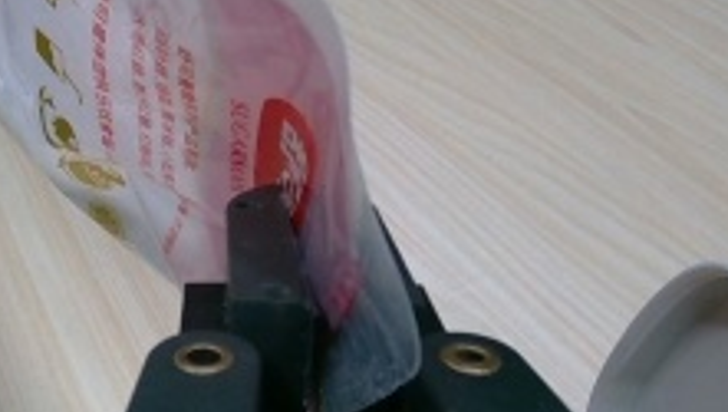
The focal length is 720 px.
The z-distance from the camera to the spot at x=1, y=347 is 29.0 cm.
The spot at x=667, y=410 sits 15.3 cm from the camera.
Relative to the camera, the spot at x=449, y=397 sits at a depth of 7.1 cm.
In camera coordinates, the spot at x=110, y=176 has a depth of 15.6 cm.
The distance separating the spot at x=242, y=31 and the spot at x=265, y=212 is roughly 2.7 cm.
